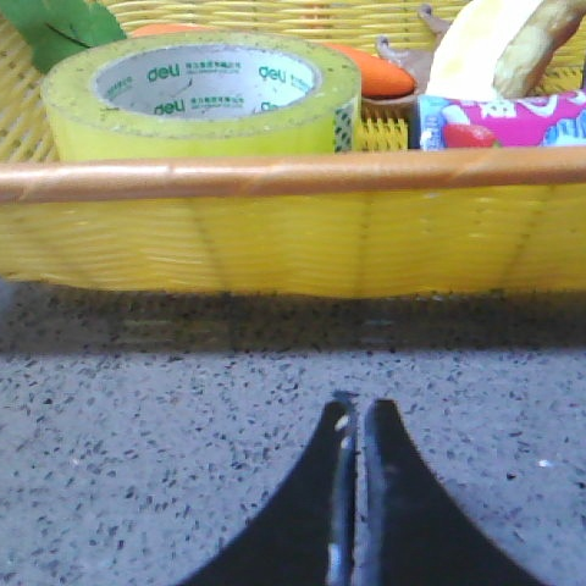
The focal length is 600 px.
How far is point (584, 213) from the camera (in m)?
0.152
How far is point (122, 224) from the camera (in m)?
0.153
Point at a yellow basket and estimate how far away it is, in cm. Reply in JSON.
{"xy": [374, 222], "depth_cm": 15.4}
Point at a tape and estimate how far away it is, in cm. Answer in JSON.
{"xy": [184, 94], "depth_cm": 25.6}
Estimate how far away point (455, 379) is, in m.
0.180
